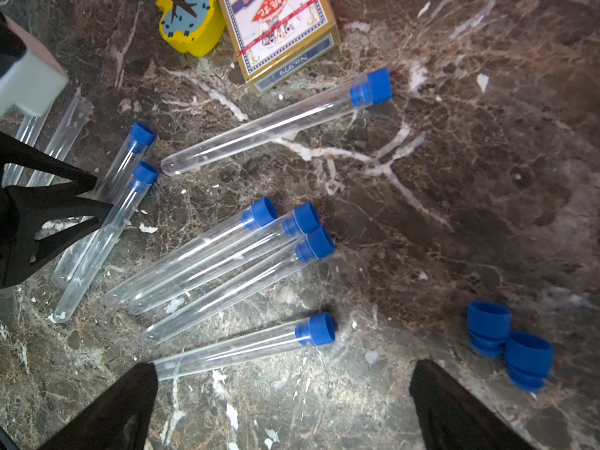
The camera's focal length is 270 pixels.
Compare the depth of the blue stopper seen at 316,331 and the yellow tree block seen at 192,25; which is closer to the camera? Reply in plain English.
Checking the blue stopper seen at 316,331 against the yellow tree block seen at 192,25, the one with less depth is the blue stopper.
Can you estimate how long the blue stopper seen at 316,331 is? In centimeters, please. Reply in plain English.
In real life, the blue stopper seen at 316,331 is about 2.2 cm long.
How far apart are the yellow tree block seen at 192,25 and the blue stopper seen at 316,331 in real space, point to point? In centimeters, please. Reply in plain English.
The vector from the yellow tree block seen at 192,25 to the blue stopper seen at 316,331 has a length of 20.5 cm.
